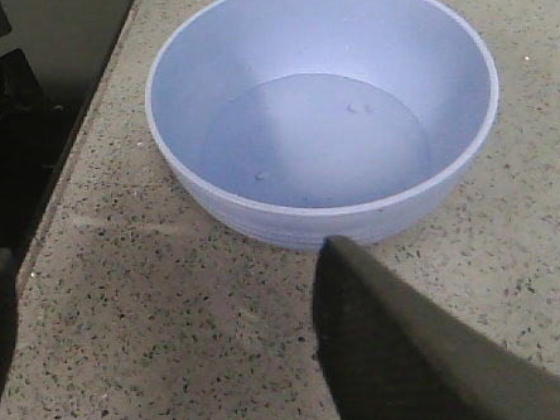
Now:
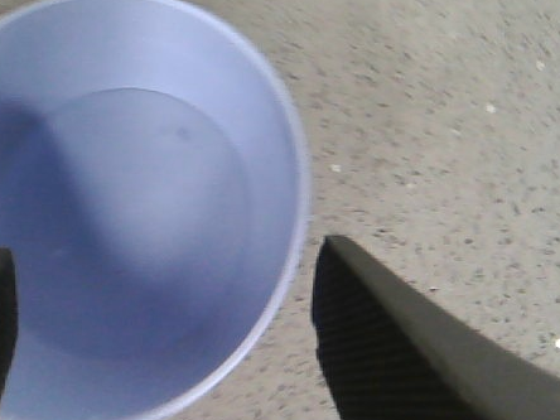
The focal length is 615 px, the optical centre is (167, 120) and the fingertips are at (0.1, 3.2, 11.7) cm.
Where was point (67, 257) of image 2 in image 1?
[269, 178]
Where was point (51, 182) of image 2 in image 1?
[257, 131]
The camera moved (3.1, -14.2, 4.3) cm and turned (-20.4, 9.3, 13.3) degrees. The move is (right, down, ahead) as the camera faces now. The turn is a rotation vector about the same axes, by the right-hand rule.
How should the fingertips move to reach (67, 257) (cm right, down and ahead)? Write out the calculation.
Match in image 1: (269, 178)
Lens distortion: small
Corrected for the turn = (269, 178) rotated by (20.4, -9.3, -13.3) degrees = (155, -57)
Parallax in y = -57 - 257 = -314 px
Pixels from centre = -57 - 120 = -177 px
Depth = (focal length × move down - pixels from centre × move ahead) / parallax = (615 × (-14.2) - (-177) × 4.3) / (-314) = (-8733 - (-761.1)) / (-314) = -7971.9 / (-314) = 25.4 cm
Right of the camera = (x - centre x) × depth / focal length = (67 - 167) × 25.4 / 615 = -4.1 cm
Down from the camera = (y - centre y) × depth / focal length = (257 - 120) × 25.4 / 615 = 5.7 cm
Offset = (right, down, depth) - fingertips = (-4.1, 5.7, 25.4) - (0.1, 3.2, 11.7) = (-4.2, 2.5, 13.7) cm
Is that point where the fingertips would close? no
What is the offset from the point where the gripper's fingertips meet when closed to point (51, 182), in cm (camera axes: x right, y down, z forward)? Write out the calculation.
Match in image 1: (257, 131)
Lens distortion: small
Corrected for the turn = (257, 131) rotated by (20.4, -9.3, -13.3) degrees = (132, -104)
Parallax in y = -104 - 182 = -286 px
Pixels from centre = -104 - 120 = -224 px
Depth = (focal length × move down - pixels from centre × move ahead) / parallax = (615 × (-14.2) - (-224) × 4.3) / (-286) = (-8733 - (-963.2)) / (-286) = -7769.8 / (-286) = 27.2 cm
Right of the camera = (x - centre x) × depth / focal length = (51 - 167) × 27.2 / 615 = -5.1 cm
Down from the camera = (y - centre y) × depth / focal length = (182 - 120) × 27.2 / 615 = 2.7 cm
Offset = (right, down, depth) - fingertips = (-5.1, 2.7, 27.2) - (0.1, 3.2, 11.7) = (-5.2, -0.5, 15.5) cm
Is that point where the fingertips would close? no
